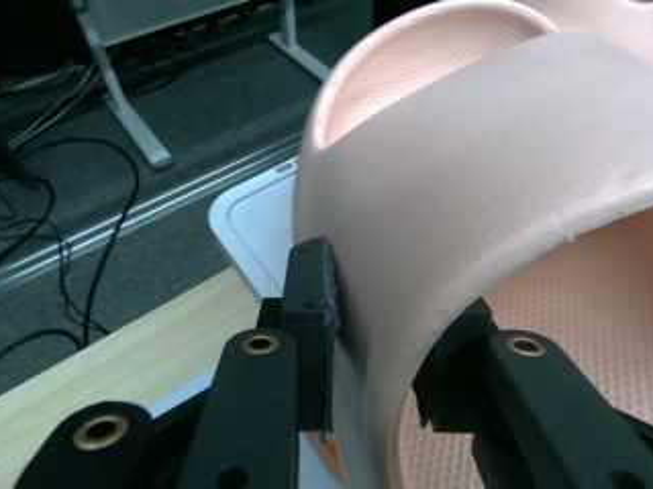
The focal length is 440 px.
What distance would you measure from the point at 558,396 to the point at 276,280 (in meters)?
0.156

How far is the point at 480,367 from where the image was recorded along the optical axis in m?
0.072

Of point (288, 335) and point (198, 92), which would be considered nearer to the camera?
point (288, 335)

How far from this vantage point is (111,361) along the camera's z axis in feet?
1.265

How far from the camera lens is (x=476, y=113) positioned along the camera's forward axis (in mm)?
87

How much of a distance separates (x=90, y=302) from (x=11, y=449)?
3.066ft

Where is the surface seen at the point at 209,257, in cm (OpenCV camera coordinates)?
(-33.9, 3.8, 128.2)

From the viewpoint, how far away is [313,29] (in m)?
2.036

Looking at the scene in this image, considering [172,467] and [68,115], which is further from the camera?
[68,115]

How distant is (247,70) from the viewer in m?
1.844

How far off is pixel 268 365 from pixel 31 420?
0.391 metres

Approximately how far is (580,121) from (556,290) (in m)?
0.110

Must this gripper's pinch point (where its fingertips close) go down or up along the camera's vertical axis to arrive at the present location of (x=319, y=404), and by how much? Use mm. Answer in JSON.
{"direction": "down", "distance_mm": 20}

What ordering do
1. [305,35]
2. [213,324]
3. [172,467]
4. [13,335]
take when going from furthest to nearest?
[305,35]
[13,335]
[213,324]
[172,467]

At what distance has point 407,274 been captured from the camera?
3.06 inches

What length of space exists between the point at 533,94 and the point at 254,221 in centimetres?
16.4

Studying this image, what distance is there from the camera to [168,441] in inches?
2.42

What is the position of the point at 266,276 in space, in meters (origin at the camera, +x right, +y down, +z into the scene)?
(-0.028, 0.015, 0.206)

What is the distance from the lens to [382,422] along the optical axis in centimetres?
8.0

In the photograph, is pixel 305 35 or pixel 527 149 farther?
pixel 305 35

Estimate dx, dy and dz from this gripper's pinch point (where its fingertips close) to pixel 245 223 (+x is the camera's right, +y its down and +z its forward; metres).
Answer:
(-0.051, -0.019, 0.114)

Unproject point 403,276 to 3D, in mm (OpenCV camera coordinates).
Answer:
(13, 6, 78)

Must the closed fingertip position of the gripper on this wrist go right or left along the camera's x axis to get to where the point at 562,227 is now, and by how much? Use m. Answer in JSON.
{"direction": "right", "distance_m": 0.024}

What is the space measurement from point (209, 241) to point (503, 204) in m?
1.303

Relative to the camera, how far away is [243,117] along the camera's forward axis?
1.661m

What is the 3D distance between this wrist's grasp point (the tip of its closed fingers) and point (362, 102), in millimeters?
90

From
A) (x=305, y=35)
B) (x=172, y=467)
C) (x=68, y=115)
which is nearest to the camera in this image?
(x=172, y=467)
